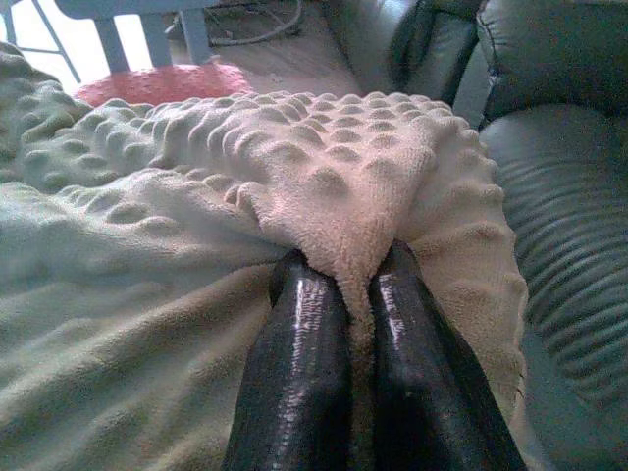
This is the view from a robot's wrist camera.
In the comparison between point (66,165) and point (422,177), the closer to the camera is point (422,177).
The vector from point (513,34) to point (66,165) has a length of 74 centimetres.
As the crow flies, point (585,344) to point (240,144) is 55 centimetres.
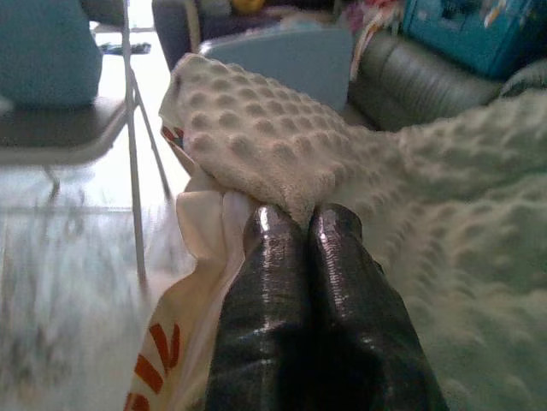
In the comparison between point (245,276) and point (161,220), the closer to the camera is point (245,276).
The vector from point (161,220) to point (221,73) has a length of 106 centimetres.
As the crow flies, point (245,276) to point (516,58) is 122 centimetres.
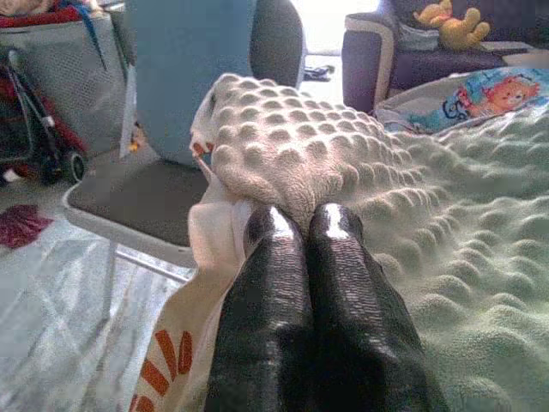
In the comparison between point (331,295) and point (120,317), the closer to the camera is point (331,295).
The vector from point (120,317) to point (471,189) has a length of 99 centimetres.
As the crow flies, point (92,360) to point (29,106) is 91 centimetres.
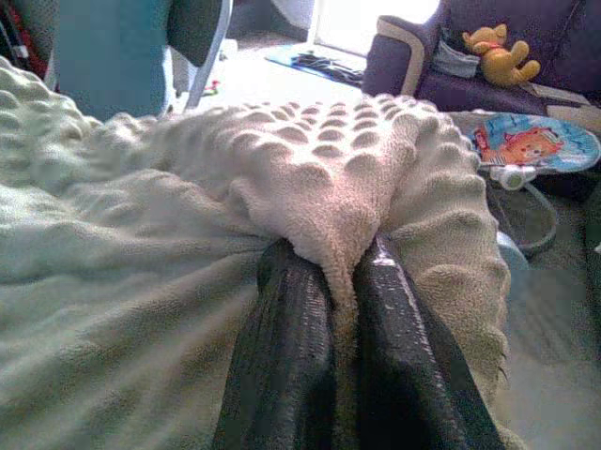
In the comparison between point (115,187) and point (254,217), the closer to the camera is point (254,217).
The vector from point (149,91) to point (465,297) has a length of 72 centimetres.
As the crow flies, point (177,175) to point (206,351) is 8 centimetres.
